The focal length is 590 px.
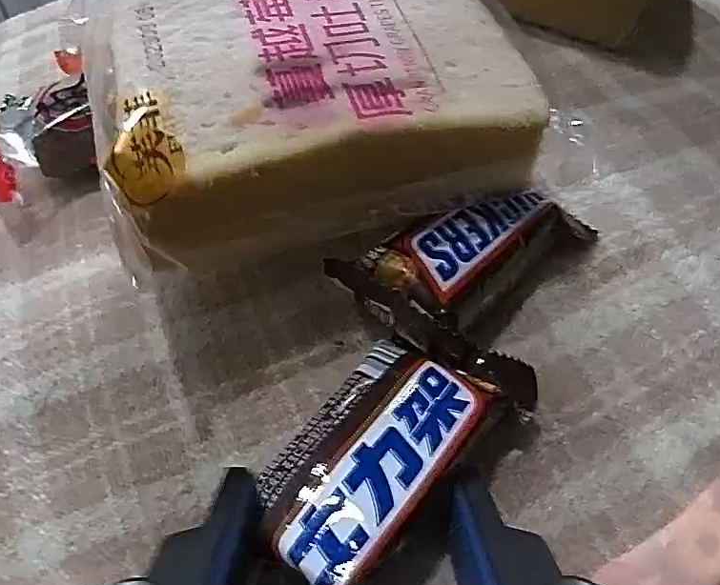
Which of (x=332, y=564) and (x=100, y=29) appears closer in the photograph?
(x=332, y=564)

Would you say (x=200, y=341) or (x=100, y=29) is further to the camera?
(x=200, y=341)

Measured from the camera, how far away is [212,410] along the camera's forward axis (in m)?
0.133

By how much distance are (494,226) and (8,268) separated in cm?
14.6

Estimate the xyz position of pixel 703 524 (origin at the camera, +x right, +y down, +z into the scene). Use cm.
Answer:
(7.9, 5.2, 11.0)

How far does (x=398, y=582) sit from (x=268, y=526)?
3.1 cm

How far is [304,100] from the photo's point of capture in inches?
4.64

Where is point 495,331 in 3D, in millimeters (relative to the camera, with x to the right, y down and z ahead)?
(35, 10, 147)

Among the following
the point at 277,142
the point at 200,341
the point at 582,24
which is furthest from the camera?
the point at 582,24

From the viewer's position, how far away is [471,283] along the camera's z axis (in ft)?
0.439

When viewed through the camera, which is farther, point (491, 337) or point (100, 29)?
point (491, 337)

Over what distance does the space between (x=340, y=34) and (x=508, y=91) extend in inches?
1.65

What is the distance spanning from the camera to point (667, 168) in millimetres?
188

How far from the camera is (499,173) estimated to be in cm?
14.2

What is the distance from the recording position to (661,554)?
10.6cm

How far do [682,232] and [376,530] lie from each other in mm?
139

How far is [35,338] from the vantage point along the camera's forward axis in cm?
14.5

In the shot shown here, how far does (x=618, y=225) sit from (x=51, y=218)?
7.21 inches

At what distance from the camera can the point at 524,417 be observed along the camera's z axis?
132 mm

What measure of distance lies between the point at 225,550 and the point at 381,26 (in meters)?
0.117

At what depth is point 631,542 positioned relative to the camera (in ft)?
0.368

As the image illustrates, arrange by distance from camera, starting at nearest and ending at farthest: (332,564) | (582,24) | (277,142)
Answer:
(332,564) → (277,142) → (582,24)

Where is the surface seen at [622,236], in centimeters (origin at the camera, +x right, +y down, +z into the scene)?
(8.0, -1.8, 16.7)
